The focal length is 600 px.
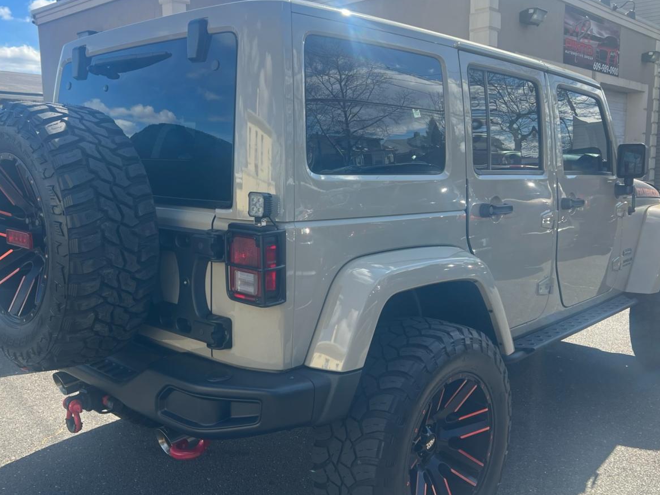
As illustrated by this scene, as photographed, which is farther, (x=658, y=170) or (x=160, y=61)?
(x=658, y=170)

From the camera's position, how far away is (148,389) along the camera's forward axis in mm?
2135

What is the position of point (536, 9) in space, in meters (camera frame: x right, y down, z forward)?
(3.70, -4.26, 10.63)

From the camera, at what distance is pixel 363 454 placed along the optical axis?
82.2 inches

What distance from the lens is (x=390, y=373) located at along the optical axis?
218 centimetres

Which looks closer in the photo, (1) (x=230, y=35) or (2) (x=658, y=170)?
(1) (x=230, y=35)

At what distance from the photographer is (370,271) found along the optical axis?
7.04 ft

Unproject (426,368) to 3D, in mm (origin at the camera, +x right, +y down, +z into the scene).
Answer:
(353, 444, 2194)

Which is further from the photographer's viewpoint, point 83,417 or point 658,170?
point 658,170

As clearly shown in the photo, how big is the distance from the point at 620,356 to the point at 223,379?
13.0 feet

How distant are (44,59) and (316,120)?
15296 millimetres

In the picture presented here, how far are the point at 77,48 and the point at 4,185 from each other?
0.96 meters

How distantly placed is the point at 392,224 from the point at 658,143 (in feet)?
57.2

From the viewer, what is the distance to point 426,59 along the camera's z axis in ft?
8.45

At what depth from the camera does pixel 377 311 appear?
2.11 meters

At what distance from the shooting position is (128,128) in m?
2.58

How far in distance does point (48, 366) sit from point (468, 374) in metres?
1.59

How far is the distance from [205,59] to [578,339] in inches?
175

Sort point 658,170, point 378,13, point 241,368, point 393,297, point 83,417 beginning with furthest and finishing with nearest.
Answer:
point 658,170, point 378,13, point 83,417, point 393,297, point 241,368

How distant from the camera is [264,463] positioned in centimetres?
316

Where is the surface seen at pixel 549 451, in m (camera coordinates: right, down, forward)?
(1.21, 1.12, 3.31)

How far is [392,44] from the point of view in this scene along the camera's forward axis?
7.94 feet

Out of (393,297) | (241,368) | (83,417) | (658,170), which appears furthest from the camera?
(658,170)
